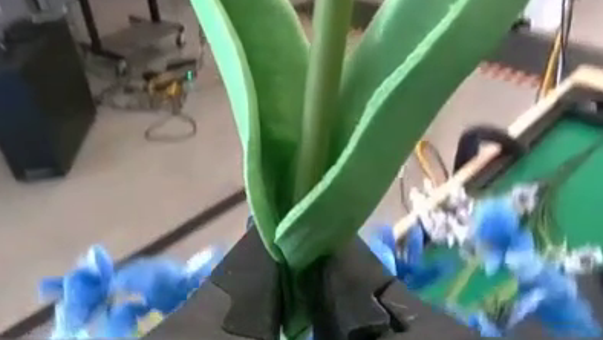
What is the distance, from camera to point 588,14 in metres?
2.98

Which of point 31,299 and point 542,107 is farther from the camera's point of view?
point 31,299

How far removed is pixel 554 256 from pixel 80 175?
6.699ft

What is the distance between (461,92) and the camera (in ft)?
8.22

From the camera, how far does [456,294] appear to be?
0.51 meters

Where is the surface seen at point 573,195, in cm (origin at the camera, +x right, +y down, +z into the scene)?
(31.2, 2.9, 61.7)

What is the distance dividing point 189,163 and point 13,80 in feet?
2.60

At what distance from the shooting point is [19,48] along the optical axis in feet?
6.39

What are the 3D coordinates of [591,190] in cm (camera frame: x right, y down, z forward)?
(33.4, 2.3, 62.0)

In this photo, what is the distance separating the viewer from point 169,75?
283.0 cm

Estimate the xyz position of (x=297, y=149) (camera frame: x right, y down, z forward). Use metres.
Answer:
(-0.001, -0.004, 0.093)

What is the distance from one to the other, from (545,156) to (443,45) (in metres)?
0.66

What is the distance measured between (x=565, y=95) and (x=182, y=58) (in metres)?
2.60

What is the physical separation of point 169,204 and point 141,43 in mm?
1566

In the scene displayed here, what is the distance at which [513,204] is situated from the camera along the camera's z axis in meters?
0.55

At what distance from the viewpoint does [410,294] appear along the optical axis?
0.07 m

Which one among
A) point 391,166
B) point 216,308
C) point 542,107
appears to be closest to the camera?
point 216,308

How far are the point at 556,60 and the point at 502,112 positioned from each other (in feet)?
3.81

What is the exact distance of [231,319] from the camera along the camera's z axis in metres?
0.06

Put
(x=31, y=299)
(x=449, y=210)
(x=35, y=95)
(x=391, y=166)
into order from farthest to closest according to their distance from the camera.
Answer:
(x=35, y=95), (x=31, y=299), (x=449, y=210), (x=391, y=166)

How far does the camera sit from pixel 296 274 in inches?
3.47

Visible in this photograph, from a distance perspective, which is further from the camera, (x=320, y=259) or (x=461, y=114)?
(x=461, y=114)
